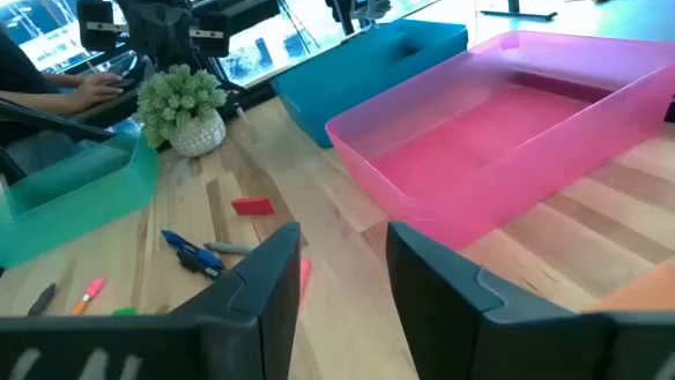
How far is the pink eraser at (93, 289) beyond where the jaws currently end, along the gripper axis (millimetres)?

The pink eraser at (93, 289) is 241 millimetres ahead.

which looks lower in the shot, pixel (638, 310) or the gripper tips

Pixel (638, 310) is lower in the shot.

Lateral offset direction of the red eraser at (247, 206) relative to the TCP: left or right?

Left!

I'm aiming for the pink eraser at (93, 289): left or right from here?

Left, judging by the image.

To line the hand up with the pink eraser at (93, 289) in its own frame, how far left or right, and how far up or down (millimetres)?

Shift 252 millimetres left and 208 millimetres down.

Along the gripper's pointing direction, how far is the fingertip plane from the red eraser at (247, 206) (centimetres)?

It's 28.9 centimetres.

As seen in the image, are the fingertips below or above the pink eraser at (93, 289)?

In the image, the fingertips are above the pink eraser at (93, 289).

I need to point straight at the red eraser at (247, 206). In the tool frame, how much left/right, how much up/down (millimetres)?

The gripper should go 84 millimetres left and 129 millimetres down.

